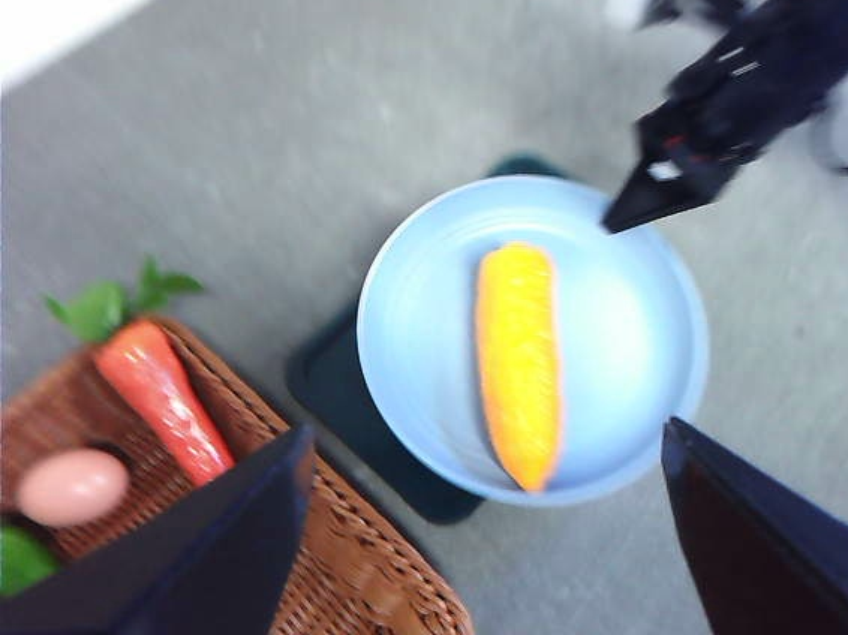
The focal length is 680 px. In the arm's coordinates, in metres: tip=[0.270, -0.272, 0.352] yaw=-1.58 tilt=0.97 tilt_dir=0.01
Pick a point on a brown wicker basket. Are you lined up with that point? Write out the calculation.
Brown wicker basket: at (361, 575)
Where the gripper would land if it went straight down: below the picture
Gap right in the picture ≈ -0.084 m
Gap up in the picture ≈ 0.037 m
Picture right, in the arm's axes = (cos(yaw), sin(yaw)) = (cos(-1.58), sin(-1.58)) = (-0.009, -1.000)
Picture up, in the arm's axes = (-sin(yaw), cos(yaw)) = (1.000, -0.009)
Move = gap right × picture right + gap up × picture up = -0.084 × (-0.009, -1.000) + 0.037 × (1.000, -0.009) = (0.038, 0.084) m
Goal = tip + move = (0.270, -0.272) + (0.038, 0.084) = (0.308, -0.188) m
Distance to move = √(0.038² + 0.084²) = 0.092 m
Lined up (within 0.02 m)? 0.092 ≥ 0.02, so no
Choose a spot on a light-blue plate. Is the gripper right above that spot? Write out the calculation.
Light-blue plate: at (630, 351)
Where the gripper would land if it went straight down: below the picture
Gap right in the picture ≈ 0.081 m
Gap up in the picture ≈ 0.173 m
Picture right, in the arm's axes = (cos(yaw), sin(yaw)) = (cos(-1.58), sin(-1.58)) = (-0.009, -1.000)
Picture up, in the arm's axes = (-sin(yaw), cos(yaw)) = (1.000, -0.009)
Move = gap right × picture right + gap up × picture up = 0.081 × (-0.009, -1.000) + 0.173 × (1.000, -0.009) = (0.172, -0.083) m
Goal = tip + move = (0.270, -0.272) + (0.172, -0.083) = (0.442, -0.355) m
Distance to move = √(0.172² + (-0.083)²) = 0.191 m
Lined up (within 0.02 m)? 0.191 ≥ 0.02, so no
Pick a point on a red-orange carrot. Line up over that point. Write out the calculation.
Red-orange carrot: at (162, 396)
Where the gripper would land if it went straight down: below the picture
Gap right in the picture ≈ -0.202 m
Gap up in the picture ≈ 0.129 m
Picture right, in the arm's axes = (cos(yaw), sin(yaw)) = (cos(-1.58), sin(-1.58)) = (-0.009, -1.000)
Picture up, in the arm's axes = (-sin(yaw), cos(yaw)) = (1.000, -0.009)
Move = gap right × picture right + gap up × picture up = -0.202 × (-0.009, -1.000) + 0.129 × (1.000, -0.009) = (0.131, 0.201) m
Goal = tip + move = (0.270, -0.272) + (0.131, 0.201) = (0.401, -0.071) m
Distance to move = √(0.131² + 0.201²) = 0.240 m
Lined up to begin with (within 0.02 m)? 0.240 ≥ 0.02, so no
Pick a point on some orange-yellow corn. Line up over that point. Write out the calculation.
Orange-yellow corn: at (520, 363)
Where the gripper would land if it went straight down: below the picture
Gap right in the picture ≈ 0.008 m
Gap up in the picture ≈ 0.140 m
Picture right, in the arm's axes = (cos(yaw), sin(yaw)) = (cos(-1.58), sin(-1.58)) = (-0.009, -1.000)
Picture up, in the arm's axes = (-sin(yaw), cos(yaw)) = (1.000, -0.009)
Move = gap right × picture right + gap up × picture up = 0.008 × (-0.009, -1.000) + 0.140 × (1.000, -0.009) = (0.140, -0.009) m
Goal = tip + move = (0.270, -0.272) + (0.140, -0.009) = (0.410, -0.281) m
Distance to move = √(0.140² + (-0.009)²) = 0.140 m
Lined up to begin with (within 0.02 m)? 0.140 ≥ 0.02, so no
